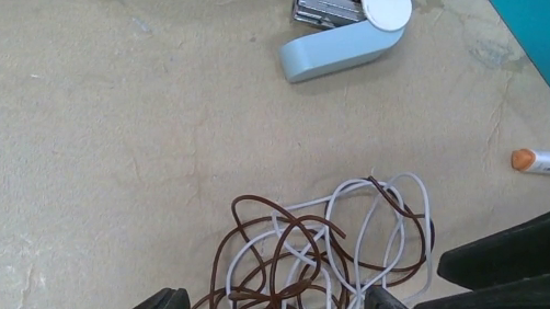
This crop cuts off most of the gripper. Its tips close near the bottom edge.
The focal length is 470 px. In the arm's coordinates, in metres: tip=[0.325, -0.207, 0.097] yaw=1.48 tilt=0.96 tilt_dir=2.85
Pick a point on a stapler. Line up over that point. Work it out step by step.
Stapler: pixel (352, 1)
Spot straight below the gripper: (236, 287)
Error right in the image ~ 0.051 m
Error up in the image ~ 0.138 m
Image right, in the arm's axes = (cos(yaw), sin(yaw)) = (cos(1.48), sin(1.48)) = (0.091, 0.996)
Image up, in the arm's axes = (-sin(yaw), cos(yaw)) = (-0.996, 0.091)
Move = error right * image right + error up * image up = 0.051 * (0.091, 0.996) + 0.138 * (-0.996, 0.091) = (-0.133, 0.063) m
Goal = tip + move = (0.325, -0.207) + (-0.133, 0.063) = (0.192, -0.144) m
Length of the move = sqrt((-0.133)**2 + 0.063**2) = 0.147 m
Already lined up (within 0.02 m)? 0.147 >= 0.02, so no
